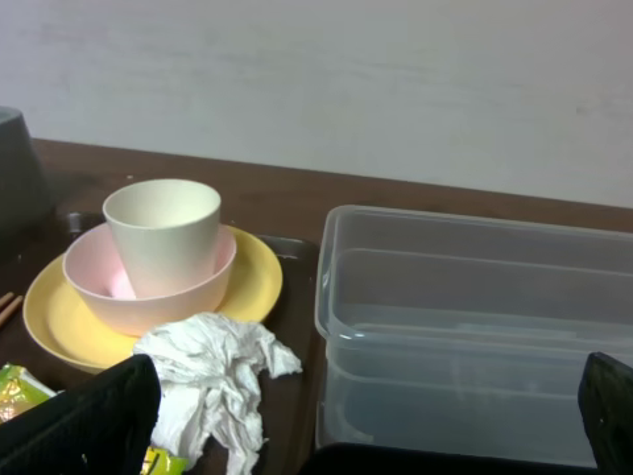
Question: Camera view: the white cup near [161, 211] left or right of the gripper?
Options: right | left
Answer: left

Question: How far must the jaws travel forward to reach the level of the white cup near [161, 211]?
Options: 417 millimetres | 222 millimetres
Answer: 222 millimetres

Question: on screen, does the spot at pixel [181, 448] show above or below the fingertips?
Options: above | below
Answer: below

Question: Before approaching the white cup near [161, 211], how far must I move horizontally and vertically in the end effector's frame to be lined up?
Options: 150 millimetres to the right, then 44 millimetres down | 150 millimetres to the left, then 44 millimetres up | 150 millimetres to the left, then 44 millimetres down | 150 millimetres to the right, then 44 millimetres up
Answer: 150 millimetres to the left, then 44 millimetres down

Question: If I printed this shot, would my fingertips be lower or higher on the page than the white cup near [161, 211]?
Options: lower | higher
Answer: lower

